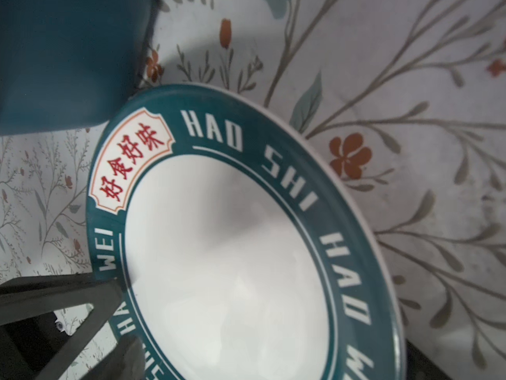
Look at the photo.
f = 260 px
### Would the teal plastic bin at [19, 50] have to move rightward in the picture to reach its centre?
yes

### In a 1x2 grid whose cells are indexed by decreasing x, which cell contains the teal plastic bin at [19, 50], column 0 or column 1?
column 1

